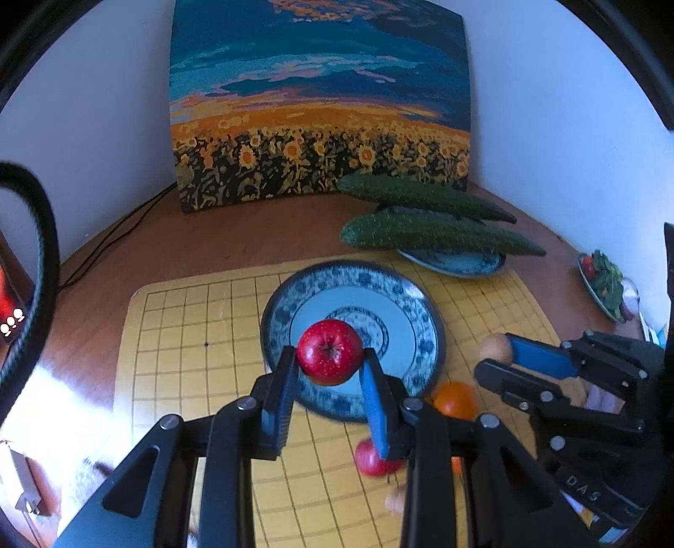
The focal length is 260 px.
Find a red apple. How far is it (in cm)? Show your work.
Position in the image: (331, 347)
Opposite edges: (301, 367), (359, 337)
Size in pixels = √((359 - 301)² + (367 - 337)²) = 65 px
Physical size ≈ 2.8 cm
Depth = focal length · physical size / size in pixels = 260 · 2.8 / 65 = 11.2 cm
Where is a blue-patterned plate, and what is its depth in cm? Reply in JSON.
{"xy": [391, 315], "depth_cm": 22.0}
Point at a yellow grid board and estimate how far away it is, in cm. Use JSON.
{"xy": [312, 499], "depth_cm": 12.5}
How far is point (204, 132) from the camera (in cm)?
26.8
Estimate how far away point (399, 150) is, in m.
0.353
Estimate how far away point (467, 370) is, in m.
0.191
